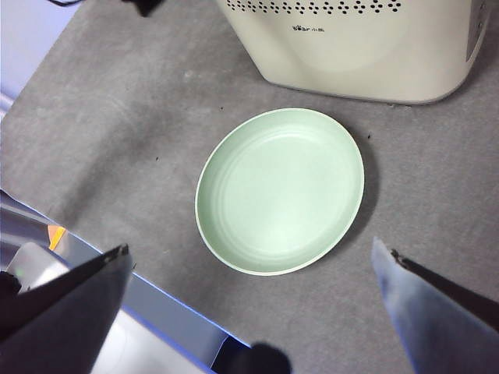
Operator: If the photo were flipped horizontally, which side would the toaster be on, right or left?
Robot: Left
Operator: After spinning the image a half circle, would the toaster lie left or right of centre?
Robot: Left
